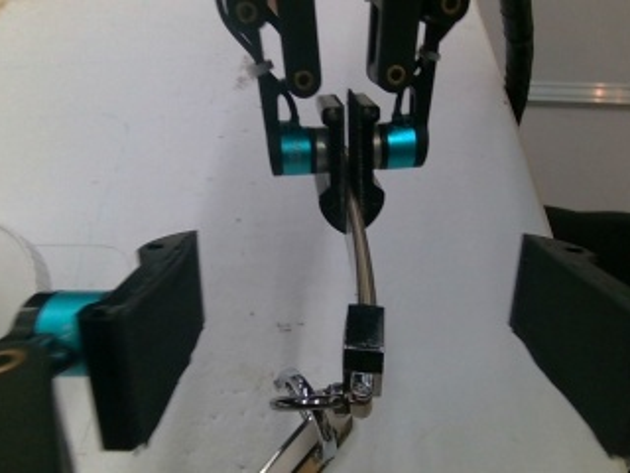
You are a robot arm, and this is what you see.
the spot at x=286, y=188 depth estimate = 30.2 cm.
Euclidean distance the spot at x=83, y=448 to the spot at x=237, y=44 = 34.2 cm.
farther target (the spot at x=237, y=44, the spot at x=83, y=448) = The spot at x=237, y=44.
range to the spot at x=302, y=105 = 34.4 cm.
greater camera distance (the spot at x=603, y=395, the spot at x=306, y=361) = The spot at x=306, y=361.
